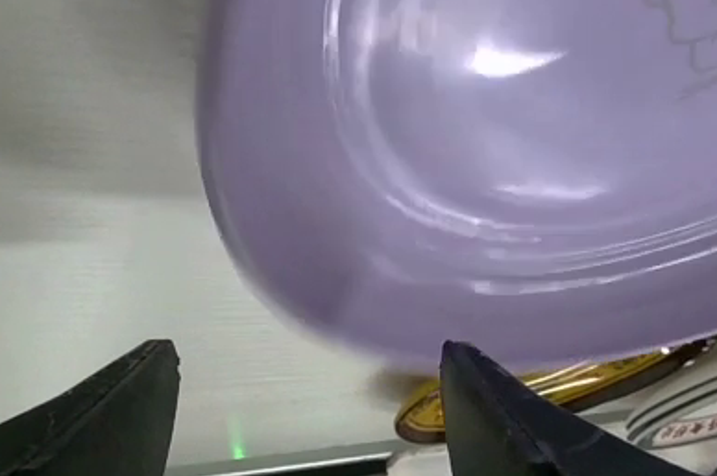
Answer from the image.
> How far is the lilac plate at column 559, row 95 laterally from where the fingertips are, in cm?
It's 5.5 cm to the right.
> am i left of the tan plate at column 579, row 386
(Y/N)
Y
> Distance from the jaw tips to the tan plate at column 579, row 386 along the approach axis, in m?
Something like 0.100 m.
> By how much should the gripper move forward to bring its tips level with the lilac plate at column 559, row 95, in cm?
Roughly 4.6 cm.
